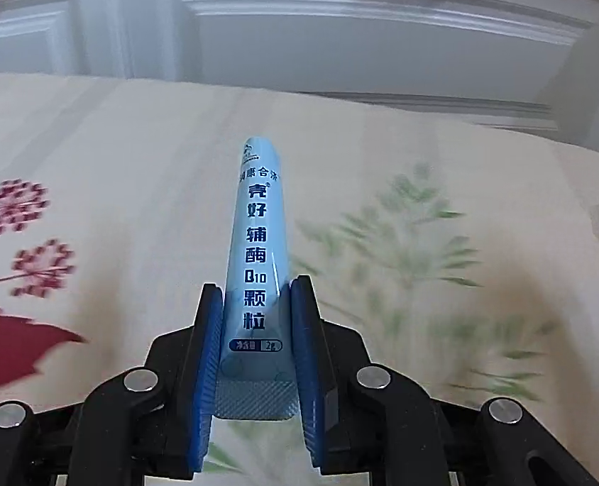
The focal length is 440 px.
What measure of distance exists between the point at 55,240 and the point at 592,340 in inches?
12.29

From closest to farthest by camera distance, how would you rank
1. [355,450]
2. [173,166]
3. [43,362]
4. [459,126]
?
[355,450] < [43,362] < [173,166] < [459,126]

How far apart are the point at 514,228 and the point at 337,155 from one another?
5.22 inches

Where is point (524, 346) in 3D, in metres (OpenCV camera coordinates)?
(0.117, 0.056, 0.200)

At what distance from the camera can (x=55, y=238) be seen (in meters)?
0.223

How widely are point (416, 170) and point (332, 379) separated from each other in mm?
240

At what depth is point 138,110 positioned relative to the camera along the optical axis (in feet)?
1.061

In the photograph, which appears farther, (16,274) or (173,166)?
(173,166)

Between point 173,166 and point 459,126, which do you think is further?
point 459,126

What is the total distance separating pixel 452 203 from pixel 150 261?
0.190 meters

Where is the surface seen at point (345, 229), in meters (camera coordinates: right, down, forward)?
(0.026, -0.007, 0.250)

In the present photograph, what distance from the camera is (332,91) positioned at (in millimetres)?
566

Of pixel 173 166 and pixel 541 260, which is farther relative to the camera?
pixel 173 166

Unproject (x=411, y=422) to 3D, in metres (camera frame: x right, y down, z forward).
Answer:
(0.020, 0.031, 0.069)

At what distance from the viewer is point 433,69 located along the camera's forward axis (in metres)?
0.560

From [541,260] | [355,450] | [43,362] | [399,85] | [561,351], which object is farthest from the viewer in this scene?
[399,85]

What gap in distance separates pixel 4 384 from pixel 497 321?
0.243m

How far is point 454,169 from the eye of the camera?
0.302 m

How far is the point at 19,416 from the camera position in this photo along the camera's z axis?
61mm

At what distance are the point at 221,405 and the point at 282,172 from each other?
19.4 cm

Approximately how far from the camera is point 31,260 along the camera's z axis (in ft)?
0.688

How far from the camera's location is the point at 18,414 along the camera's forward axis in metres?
0.061

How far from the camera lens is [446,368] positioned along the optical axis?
19.2cm
